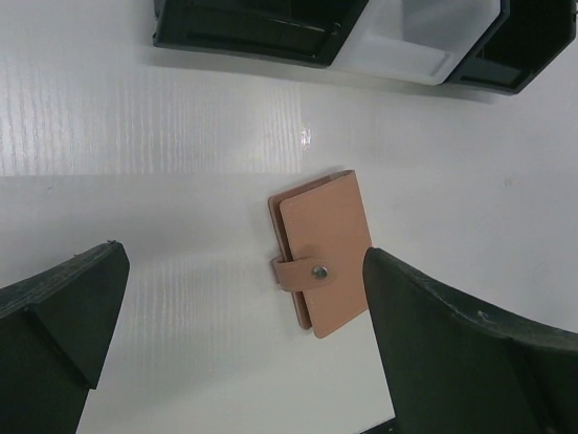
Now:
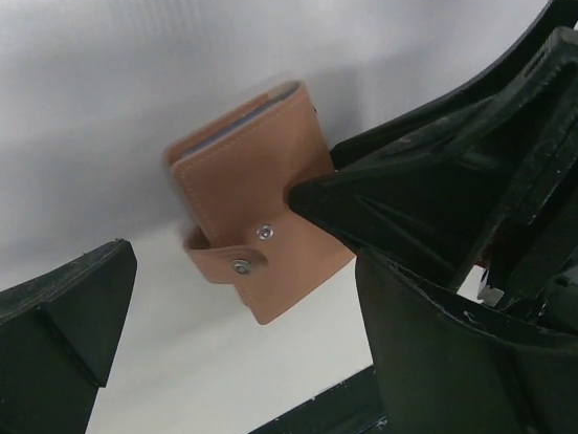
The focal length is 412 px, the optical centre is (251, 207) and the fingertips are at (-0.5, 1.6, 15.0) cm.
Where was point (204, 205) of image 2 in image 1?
[295, 231]
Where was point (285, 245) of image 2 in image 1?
[343, 269]
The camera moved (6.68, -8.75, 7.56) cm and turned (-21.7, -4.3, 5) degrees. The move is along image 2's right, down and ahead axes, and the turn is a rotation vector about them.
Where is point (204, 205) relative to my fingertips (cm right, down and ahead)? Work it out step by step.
Same point in image 1: (295, 231)
Lens distortion: small
Corrected for the turn = (295, 231) rotated by (21.7, 4.3, -5) degrees = (325, 64)
Shift in y = 64 - 205 = -141 px
Pixels from centre = 64 - 207 = -143 px
Depth = (focal length * move down - pixels from centre * move ahead) / shift = (412 * (-8.75) - (-143) * 7.56) / (-141) = (-3605 - (-1081.08)) / (-141) = -2523.92 / (-141) = 17.9 cm
Right of the camera = (x - centre x) * depth / focal length = (204 - 251) * 17.9 / 412 = -2.0 cm
Down from the camera = (y - centre y) * depth / focal length = (205 - 207) * 17.9 / 412 = -0.1 cm
From the fingertips = (right, down, depth) - fingertips = (-2.0, -0.1, 17.9) - (-0.5, 1.6, 15.0) = (-1.5, -1.7, 2.9) cm
Between the fingers? no
